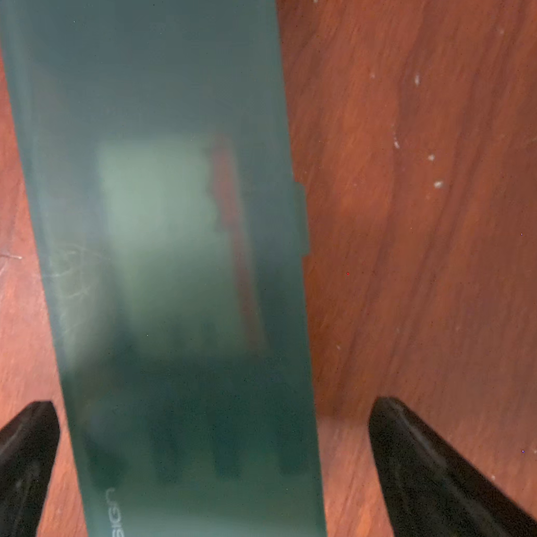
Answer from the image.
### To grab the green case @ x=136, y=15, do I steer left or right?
left

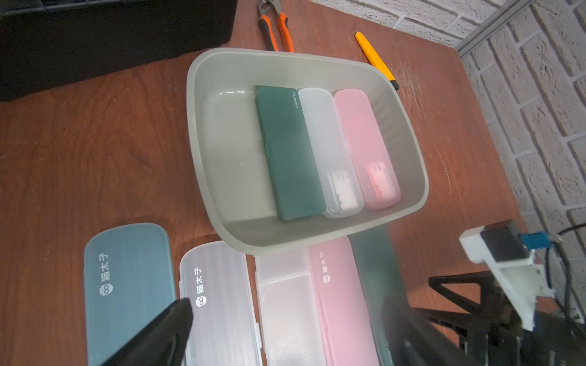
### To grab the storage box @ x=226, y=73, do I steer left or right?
left

